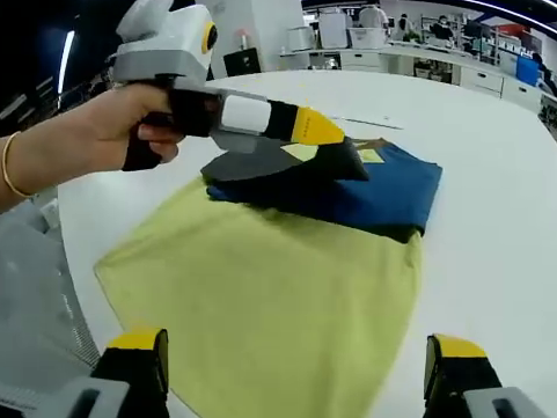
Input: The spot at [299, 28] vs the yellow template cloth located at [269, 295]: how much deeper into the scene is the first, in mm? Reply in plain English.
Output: 1886 mm more distance.
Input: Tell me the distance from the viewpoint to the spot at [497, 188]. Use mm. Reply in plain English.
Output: 250 mm from the camera.
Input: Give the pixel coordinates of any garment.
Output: [373, 189]
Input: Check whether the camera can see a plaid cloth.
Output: no
